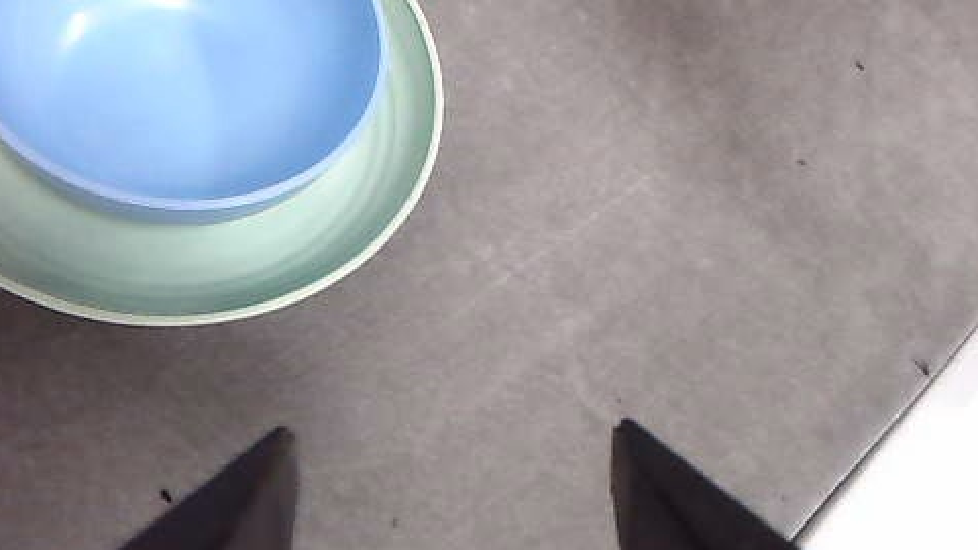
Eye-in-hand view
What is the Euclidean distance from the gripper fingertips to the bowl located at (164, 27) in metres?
0.278
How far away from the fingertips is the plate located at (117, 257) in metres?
0.219
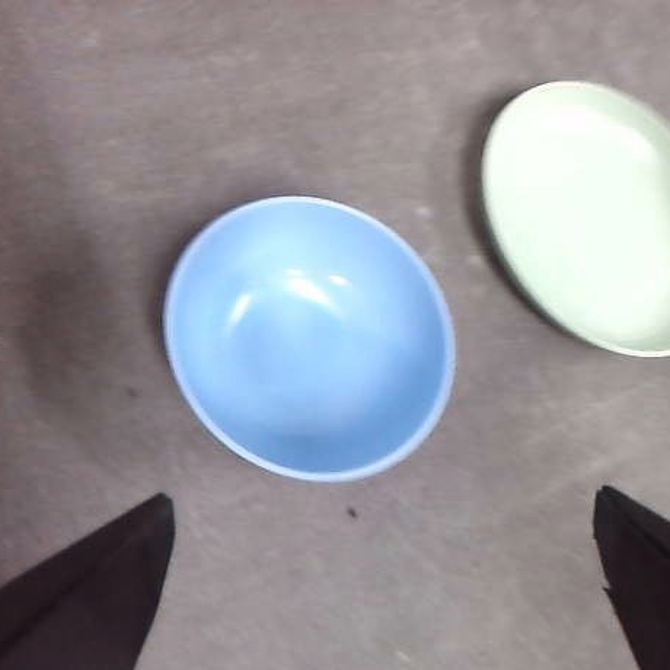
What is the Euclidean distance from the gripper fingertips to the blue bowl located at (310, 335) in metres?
0.237
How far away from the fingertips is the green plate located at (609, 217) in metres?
0.397
